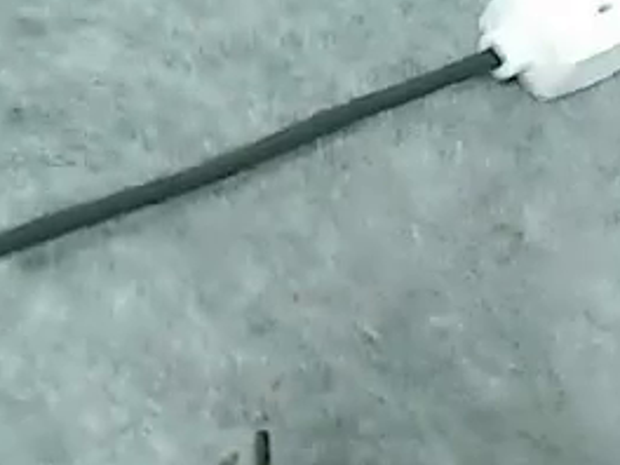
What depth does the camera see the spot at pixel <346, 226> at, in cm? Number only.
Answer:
21.5
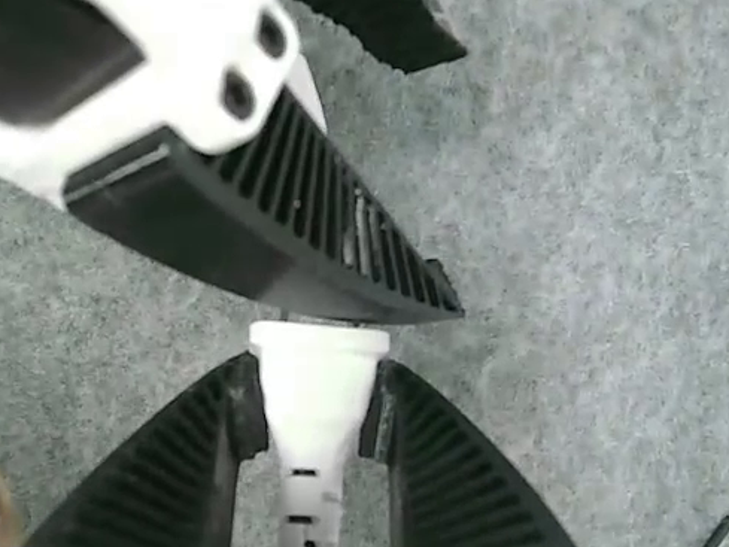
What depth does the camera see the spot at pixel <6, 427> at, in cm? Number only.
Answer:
20.2
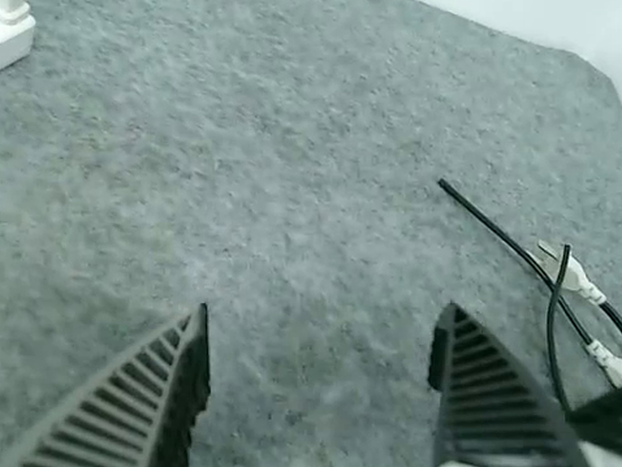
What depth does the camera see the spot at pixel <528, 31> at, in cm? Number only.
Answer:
65.5
